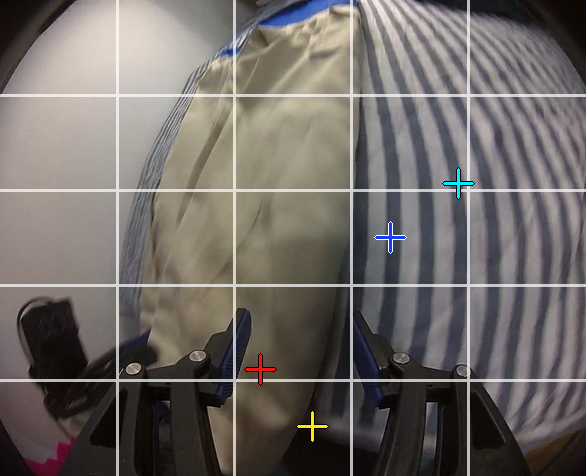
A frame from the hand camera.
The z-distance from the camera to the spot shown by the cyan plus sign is 10.3 cm.
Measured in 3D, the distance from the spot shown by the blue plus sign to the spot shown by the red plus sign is 11.6 cm.
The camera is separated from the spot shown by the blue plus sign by 12.3 cm.
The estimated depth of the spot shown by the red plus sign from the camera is 12.9 cm.
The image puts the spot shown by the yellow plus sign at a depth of 12.7 cm.
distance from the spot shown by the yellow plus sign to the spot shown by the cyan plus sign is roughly 19.1 cm
